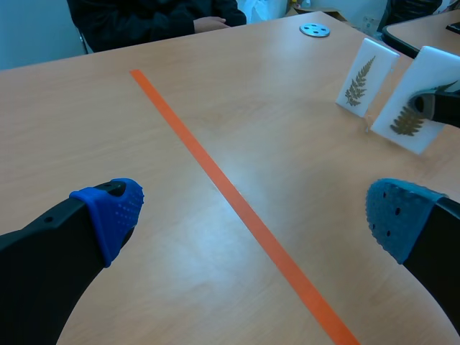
### To grasp the fern card seen at column 374, row 61, what opening width is needed? Roughly is fine.
2 inches.

### Please estimate the real-world length of the fern card seen at column 374, row 61, taking its longest visible dimension. Roughly is fine.
4 inches.

